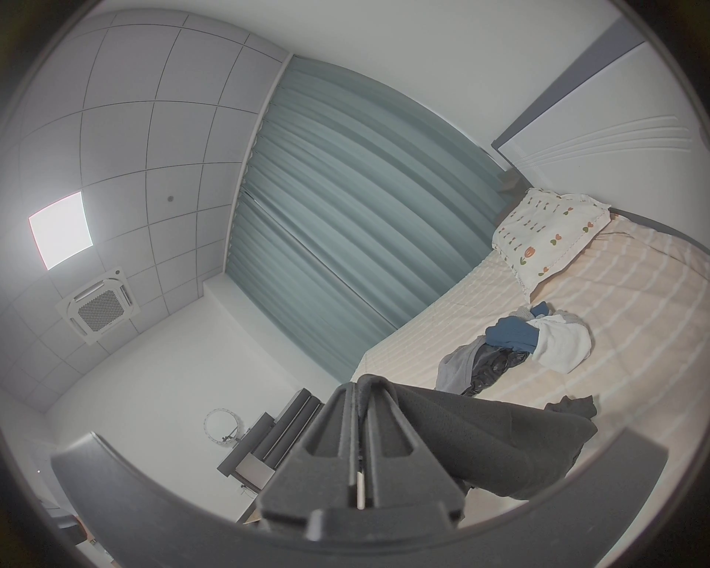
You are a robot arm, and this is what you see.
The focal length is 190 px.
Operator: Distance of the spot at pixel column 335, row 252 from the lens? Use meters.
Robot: 1.939 m
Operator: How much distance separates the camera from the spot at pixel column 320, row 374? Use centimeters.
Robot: 290.2 cm
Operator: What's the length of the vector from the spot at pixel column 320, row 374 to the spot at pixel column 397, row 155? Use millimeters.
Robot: 3063 mm
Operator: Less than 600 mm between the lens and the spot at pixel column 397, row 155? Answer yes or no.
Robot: No
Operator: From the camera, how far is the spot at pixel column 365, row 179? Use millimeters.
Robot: 1500 mm
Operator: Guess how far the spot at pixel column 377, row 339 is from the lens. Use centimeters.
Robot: 219.8 cm
